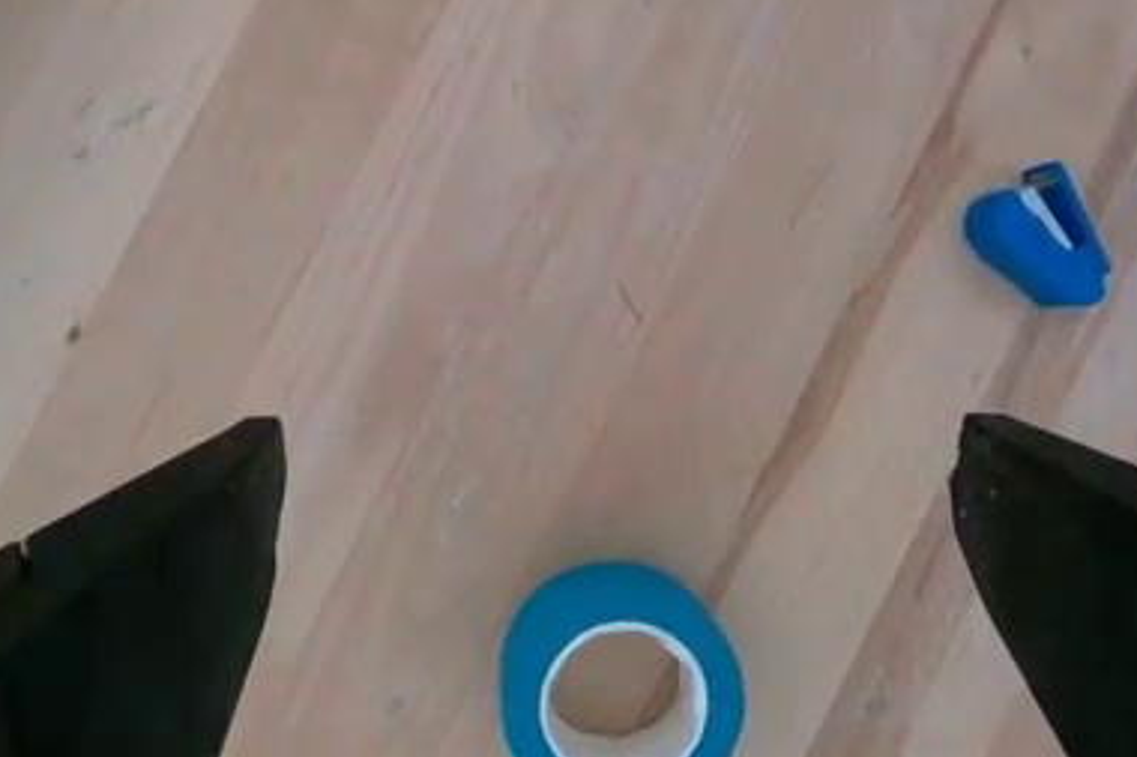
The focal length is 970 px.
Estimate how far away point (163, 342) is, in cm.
26.5
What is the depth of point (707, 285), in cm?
27.1
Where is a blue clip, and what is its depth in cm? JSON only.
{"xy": [1039, 234], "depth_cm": 25.8}
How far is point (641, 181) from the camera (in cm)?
27.1
